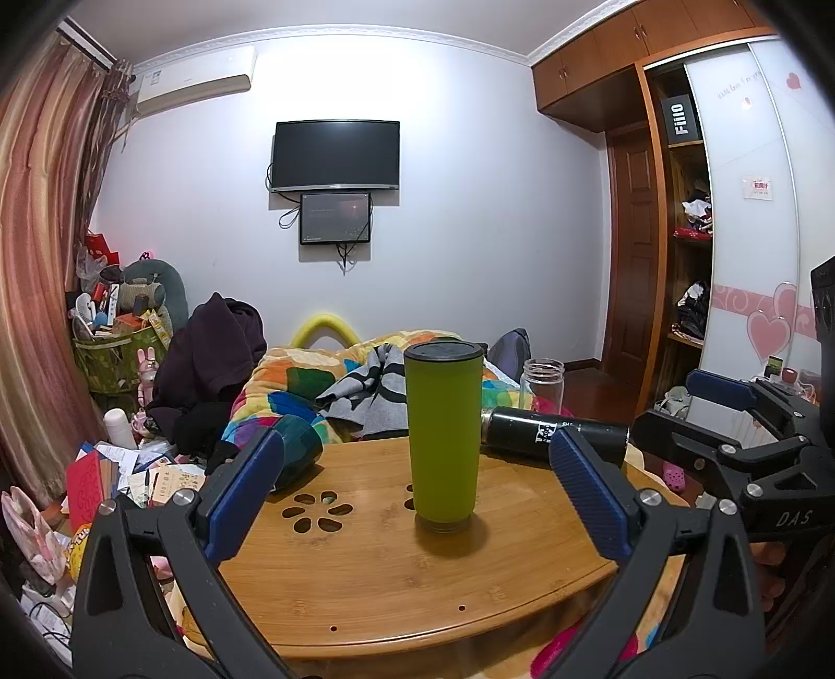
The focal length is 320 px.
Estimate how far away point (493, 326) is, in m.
2.18
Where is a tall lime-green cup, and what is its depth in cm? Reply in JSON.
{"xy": [444, 373], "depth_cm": 23.7}
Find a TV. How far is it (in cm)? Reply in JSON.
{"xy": [314, 154], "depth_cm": 154.8}
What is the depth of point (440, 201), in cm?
187.4
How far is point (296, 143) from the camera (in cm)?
150.2
